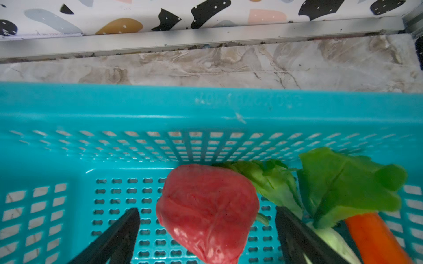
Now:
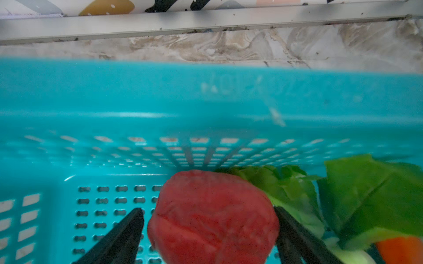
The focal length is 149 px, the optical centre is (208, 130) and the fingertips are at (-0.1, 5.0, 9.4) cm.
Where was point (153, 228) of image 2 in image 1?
[161, 207]
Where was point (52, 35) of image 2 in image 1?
[73, 51]
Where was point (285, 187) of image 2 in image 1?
[269, 177]
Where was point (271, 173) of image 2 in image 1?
[258, 166]
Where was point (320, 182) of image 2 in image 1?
[298, 173]
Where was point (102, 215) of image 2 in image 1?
[116, 202]
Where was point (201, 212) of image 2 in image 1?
[198, 193]
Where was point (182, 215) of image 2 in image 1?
[183, 195]
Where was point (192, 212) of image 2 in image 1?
[191, 193]
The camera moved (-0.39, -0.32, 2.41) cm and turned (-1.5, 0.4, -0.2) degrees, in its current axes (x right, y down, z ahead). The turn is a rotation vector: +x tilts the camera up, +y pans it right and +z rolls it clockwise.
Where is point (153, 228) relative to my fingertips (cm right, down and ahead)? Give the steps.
Match in image 1: (161, 207)
Lens distortion: small
With the camera's turn undone = (161, 207) rotated by (1.5, -0.4, 0.2) degrees = (160, 202)
Shift in y = 202 - 228 = -26 px
Pixels from centre = 202 - 130 = 72 px
Depth = (focal length * move down - pixels from centre * move ahead) / shift = (149 * (-0.32) - 72 * 2.41) / (-26) = (-47.68 - 173.52) / (-26) = -221.2 / (-26) = 8.5 cm
Right of the camera: about -3.2 cm
Down from the camera: about 5.3 cm
From the fingertips = (right, down, depth) - fingertips = (-3.2, 5.3, 8.5) - (-0.1, 5.0, 9.4) = (-3.1, 0.3, -0.9) cm
Between the fingers? maybe
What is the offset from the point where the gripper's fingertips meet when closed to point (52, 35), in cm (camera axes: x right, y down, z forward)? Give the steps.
Match in image 1: (73, 51)
Lens distortion: small
With the camera's turn undone = (73, 51) rotated by (1.5, -0.4, 0.2) degrees = (69, 45)
Shift in x = 69 - 52 = 17 px
Pixels from centre = 69 - 208 = -139 px
Depth = (focal length * move right - pixels from centre * move ahead) / shift = (149 * (-0.39) - (-139) * 2.41) / 17 = (-58.11 - (-334.99)) / 17 = 276.88 / 17 = 16.3 cm
Right of the camera: about -17.1 cm
Down from the camera: about -9.8 cm
From the fingertips = (right, down, depth) - fingertips = (-17.1, -9.8, 16.3) - (-0.1, 5.0, 9.4) = (-17.0, -14.8, 6.9) cm
Between the fingers? no
